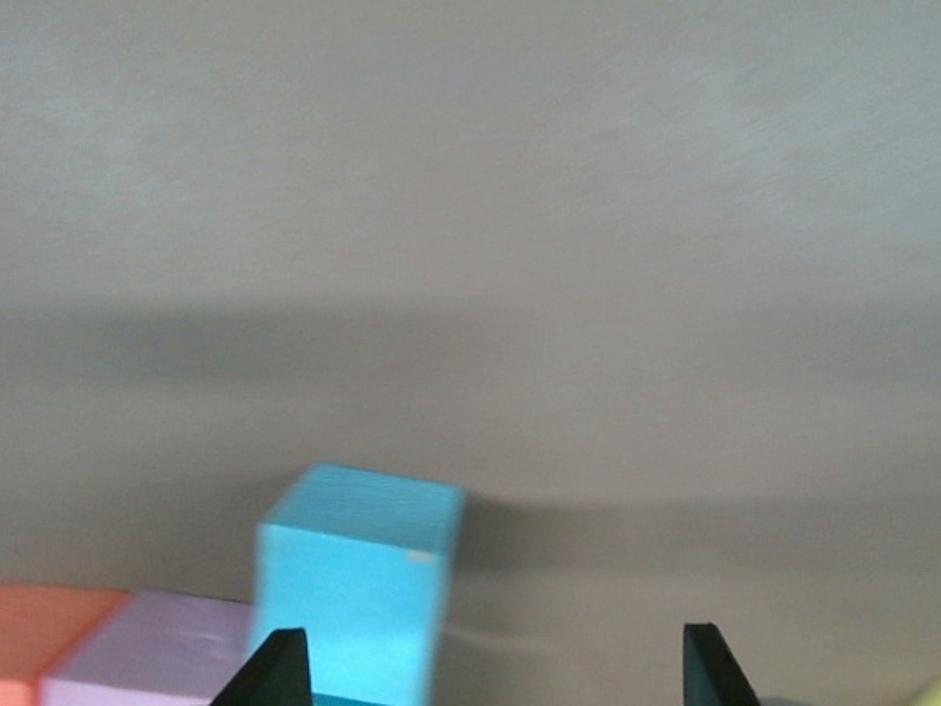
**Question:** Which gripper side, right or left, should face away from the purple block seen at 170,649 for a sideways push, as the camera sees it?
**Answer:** right

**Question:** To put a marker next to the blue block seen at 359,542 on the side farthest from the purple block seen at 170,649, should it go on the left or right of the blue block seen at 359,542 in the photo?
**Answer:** right

